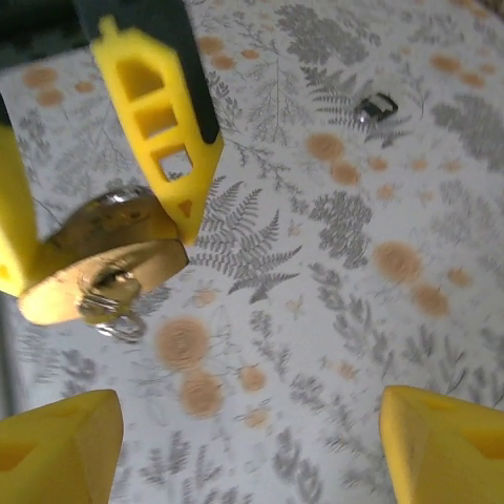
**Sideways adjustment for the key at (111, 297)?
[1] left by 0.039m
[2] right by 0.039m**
1

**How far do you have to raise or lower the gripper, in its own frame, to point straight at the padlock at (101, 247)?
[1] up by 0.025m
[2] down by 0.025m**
1

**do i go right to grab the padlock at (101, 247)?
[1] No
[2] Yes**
1

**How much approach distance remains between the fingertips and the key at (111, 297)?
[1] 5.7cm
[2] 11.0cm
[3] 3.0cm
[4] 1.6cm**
3

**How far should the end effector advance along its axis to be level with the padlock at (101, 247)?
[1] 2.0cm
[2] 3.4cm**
2

